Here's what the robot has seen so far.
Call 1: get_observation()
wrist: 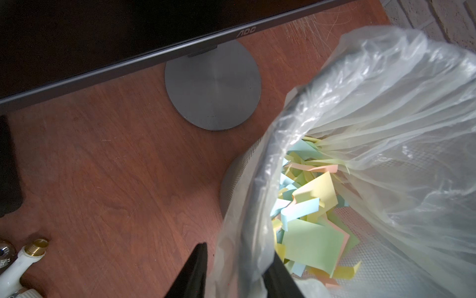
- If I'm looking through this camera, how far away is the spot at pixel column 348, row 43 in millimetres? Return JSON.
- {"estimate_mm": 89}
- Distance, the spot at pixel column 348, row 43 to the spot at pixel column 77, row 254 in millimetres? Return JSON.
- {"estimate_mm": 415}
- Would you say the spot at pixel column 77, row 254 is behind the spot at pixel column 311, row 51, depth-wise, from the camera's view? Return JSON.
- {"estimate": false}
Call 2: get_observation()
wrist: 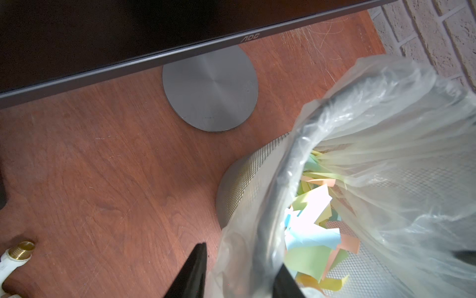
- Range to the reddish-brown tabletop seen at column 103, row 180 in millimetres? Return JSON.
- {"estimate_mm": 274}
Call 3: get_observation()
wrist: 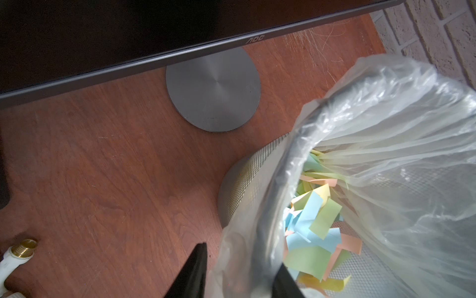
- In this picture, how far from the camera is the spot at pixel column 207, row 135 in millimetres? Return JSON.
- {"estimate_mm": 328}
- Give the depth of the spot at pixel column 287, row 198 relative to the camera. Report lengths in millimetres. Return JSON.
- {"estimate_mm": 77}
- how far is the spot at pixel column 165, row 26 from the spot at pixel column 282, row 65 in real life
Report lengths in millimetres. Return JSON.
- {"estimate_mm": 320}
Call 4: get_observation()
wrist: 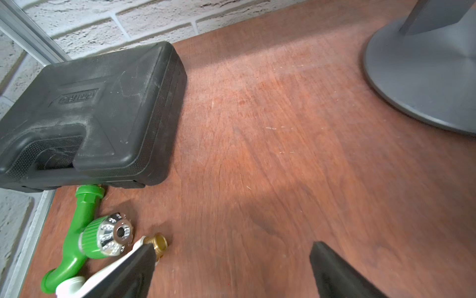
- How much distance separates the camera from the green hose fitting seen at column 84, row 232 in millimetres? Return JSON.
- {"estimate_mm": 155}
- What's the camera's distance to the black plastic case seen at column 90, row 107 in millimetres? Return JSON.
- {"estimate_mm": 192}
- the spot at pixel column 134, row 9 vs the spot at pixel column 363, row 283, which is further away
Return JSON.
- {"estimate": "spot at pixel column 134, row 9"}
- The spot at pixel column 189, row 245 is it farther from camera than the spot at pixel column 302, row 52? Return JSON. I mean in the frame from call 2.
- {"estimate": false}
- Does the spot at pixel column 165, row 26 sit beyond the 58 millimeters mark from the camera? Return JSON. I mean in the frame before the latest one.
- {"estimate": true}
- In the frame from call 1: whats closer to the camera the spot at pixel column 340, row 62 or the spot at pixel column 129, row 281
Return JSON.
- {"estimate": "spot at pixel column 340, row 62"}
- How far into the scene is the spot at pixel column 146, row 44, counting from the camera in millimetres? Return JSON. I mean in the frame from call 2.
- {"estimate_mm": 139}
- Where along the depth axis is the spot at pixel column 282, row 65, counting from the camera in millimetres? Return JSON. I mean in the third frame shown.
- {"estimate_mm": 396}
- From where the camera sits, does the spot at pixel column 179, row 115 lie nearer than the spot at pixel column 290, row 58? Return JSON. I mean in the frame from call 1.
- {"estimate": true}
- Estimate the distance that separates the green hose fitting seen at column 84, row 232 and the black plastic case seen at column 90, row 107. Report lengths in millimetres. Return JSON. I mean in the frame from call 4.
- {"estimate_mm": 126}
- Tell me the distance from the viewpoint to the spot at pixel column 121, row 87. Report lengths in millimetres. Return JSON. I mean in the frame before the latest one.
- {"estimate_mm": 295}
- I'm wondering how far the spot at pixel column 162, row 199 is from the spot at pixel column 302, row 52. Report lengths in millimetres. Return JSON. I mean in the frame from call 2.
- {"estimate_mm": 449}
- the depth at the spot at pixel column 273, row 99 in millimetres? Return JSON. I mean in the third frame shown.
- {"estimate_mm": 379}
